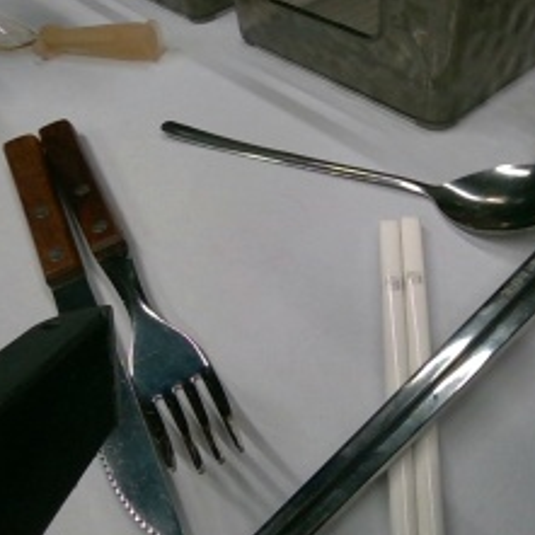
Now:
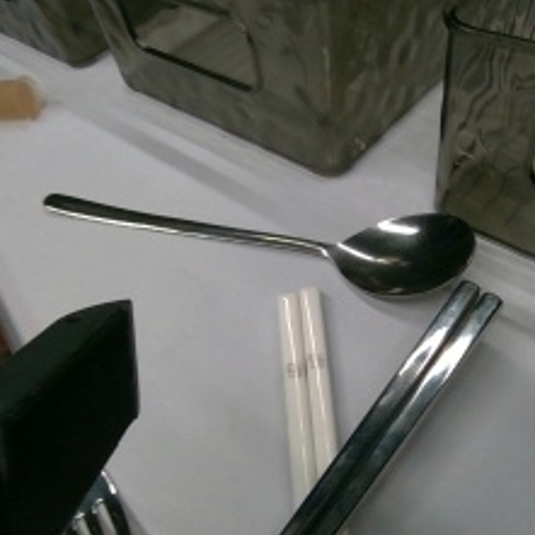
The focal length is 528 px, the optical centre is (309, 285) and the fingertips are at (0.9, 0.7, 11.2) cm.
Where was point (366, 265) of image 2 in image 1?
[469, 204]
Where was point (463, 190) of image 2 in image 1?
out of view
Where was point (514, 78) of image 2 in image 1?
out of view
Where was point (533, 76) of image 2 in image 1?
out of view
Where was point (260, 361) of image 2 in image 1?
[358, 275]
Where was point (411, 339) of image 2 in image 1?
[504, 274]
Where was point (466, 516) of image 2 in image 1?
out of view
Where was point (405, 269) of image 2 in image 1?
[507, 209]
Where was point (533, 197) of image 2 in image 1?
out of view
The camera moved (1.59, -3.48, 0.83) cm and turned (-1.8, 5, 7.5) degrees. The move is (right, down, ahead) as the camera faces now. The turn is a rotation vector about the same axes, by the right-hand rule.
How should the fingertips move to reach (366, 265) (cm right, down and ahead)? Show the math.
Same point in image 1: (469, 204)
Lens distortion: small
Without the rotation = (469, 204) rotated by (1.8, -5, -7.5) degrees = (408, 172)
Parallax in y = 172 − 265 = -93 px
Pixels from centre = 172 − 285 = -113 px
Depth = (focal length × move down − pixels from centre × move ahead) ÷ parallax = (528 × (-3.48) − (-113) × 0.83) ÷ (-93) = (-1837.44 − (-93.79)) ÷ (-93) = -1743.65 ÷ (-93) = 18.7 cm
Right of the camera = (x − centre x) × depth ÷ focal length = (366 − 309) × 18.7 ÷ 528 = 2.0 cm
Down from the camera = (y − centre y) × depth ÷ focal length = (265 − 285) × 18.7 ÷ 528 = -0.7 cm
From the fingertips = (right, down, depth) − fingertips = (2.0, -0.7, 18.7) − (0.9, 0.7, 11.2) = (1.1, -1.4, 7.5) cm
Would closing now pinch that exact spot? no
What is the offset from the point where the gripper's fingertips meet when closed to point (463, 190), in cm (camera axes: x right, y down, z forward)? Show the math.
Same point in image 1: out of view, so can't triangulate
Depth by eye ≈ 18.7 cm
Right of the camera = (x − centre x) × depth ÷ focal length = (463 − 309) × 18.7 ÷ 528 = 5.5 cm
Down from the camera = (y − centre y) × depth ÷ focal length = (190 − 285) × 18.7 ÷ 528 = -3.4 cm
From the fingertips = (right, down, depth) − fingertips = (5.5, -3.4, 18.7) − (0.9, 0.7, 11.2) = (4.6, -4.1, 7.5) cm
Would closing now pinch that exact spot? no
